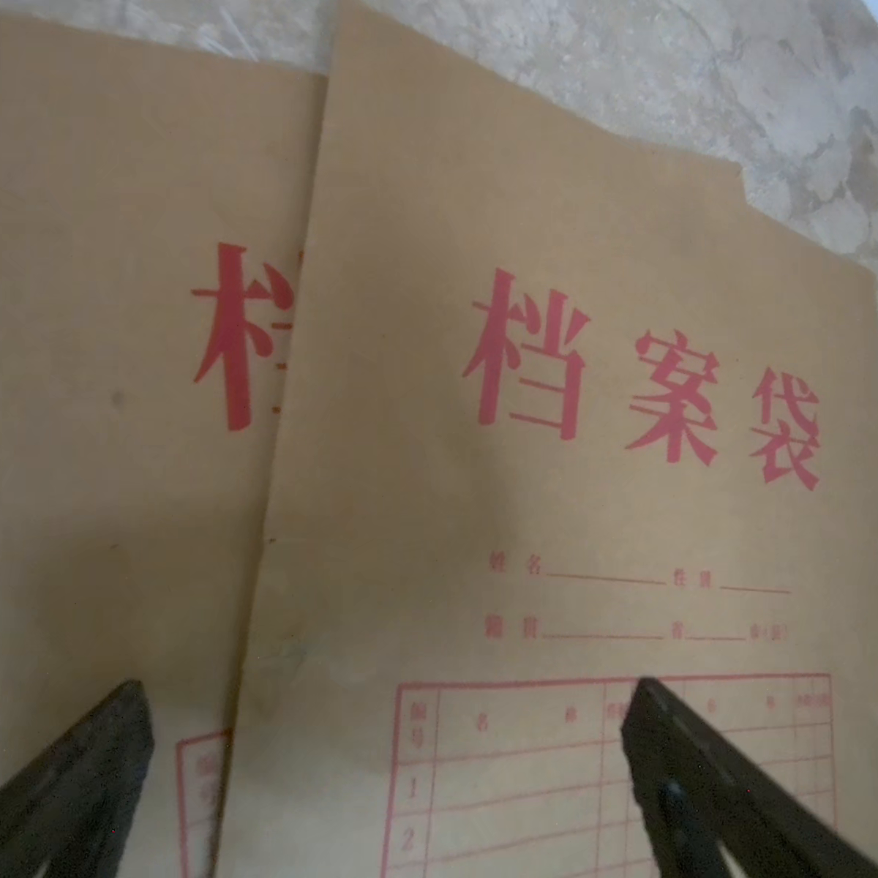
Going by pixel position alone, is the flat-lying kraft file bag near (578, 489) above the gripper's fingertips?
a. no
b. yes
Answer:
b. yes
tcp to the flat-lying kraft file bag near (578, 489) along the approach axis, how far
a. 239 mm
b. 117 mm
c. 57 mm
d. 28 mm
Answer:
c. 57 mm
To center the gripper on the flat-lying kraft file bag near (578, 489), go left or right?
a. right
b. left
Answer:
a. right
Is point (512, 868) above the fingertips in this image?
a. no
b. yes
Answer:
a. no
